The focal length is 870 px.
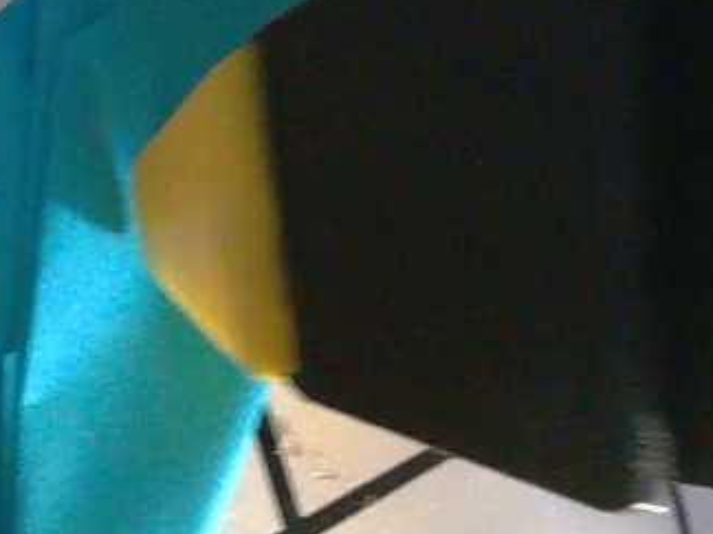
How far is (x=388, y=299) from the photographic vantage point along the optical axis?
82mm

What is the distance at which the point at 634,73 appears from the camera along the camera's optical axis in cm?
7.1

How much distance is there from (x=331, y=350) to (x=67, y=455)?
0.045m

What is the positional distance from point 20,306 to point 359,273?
0.050 metres

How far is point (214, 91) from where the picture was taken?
0.281 feet

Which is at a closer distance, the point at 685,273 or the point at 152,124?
the point at 685,273

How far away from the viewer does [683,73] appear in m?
0.077

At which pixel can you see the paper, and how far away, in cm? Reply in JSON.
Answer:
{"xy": [100, 407], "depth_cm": 11.3}

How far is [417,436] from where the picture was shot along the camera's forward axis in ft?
0.276

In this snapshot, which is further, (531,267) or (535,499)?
(535,499)

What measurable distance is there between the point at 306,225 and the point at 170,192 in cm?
2.2

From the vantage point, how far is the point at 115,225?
0.384 ft

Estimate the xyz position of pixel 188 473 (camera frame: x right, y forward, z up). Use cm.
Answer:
(-2.4, 12.0, -2.9)

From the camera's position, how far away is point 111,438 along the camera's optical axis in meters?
0.113

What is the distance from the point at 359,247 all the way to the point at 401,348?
0.033 feet

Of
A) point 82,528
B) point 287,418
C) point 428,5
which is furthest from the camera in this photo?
point 287,418

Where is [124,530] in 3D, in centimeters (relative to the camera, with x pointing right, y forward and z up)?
(-3.1, 11.3, -3.6)

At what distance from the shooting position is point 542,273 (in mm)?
75
